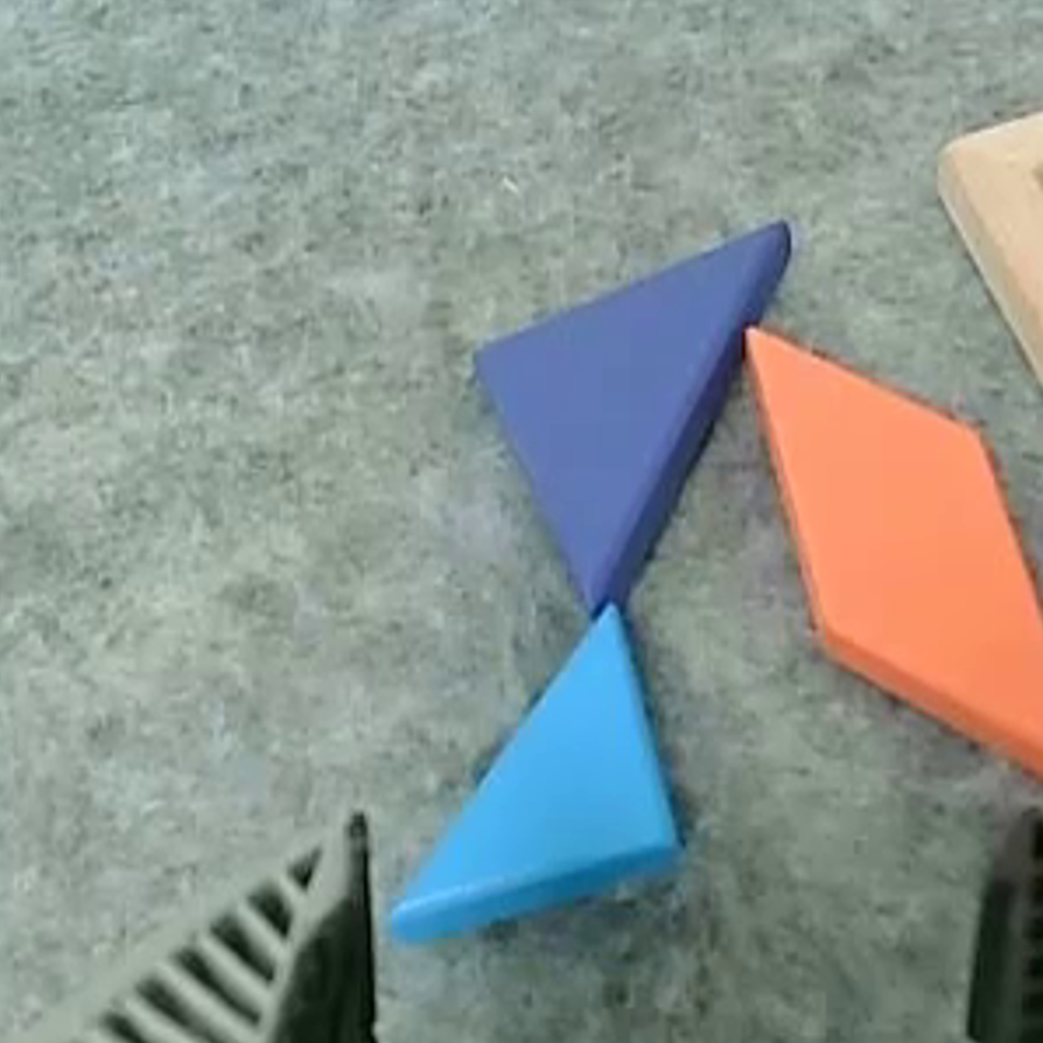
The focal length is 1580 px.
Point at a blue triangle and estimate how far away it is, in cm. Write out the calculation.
Position in the image: (554, 803)
Endpoints: (492, 764), (648, 878)
Size in pixels = sqrt((648 - 492)**2 + (878 - 764)**2) = 193 px
True size ~ 2.3 cm
Depth = focal length * true size / size in pixels = 1580 * 2.3 / 193 = 18.8 cm
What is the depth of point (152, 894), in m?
0.194
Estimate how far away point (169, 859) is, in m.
0.196
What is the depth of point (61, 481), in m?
0.229
